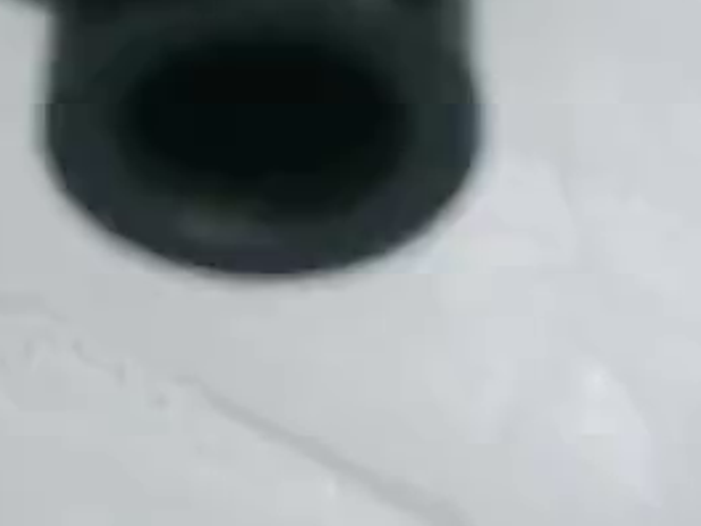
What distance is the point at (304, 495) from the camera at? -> About 28.4 centimeters.
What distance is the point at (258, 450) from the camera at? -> About 28.3 centimeters.
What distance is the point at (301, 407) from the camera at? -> About 28.4 centimeters.
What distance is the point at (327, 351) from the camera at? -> About 28.4 centimeters.
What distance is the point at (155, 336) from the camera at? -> About 27.9 centimeters.
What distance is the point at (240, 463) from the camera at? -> About 28.2 centimeters.
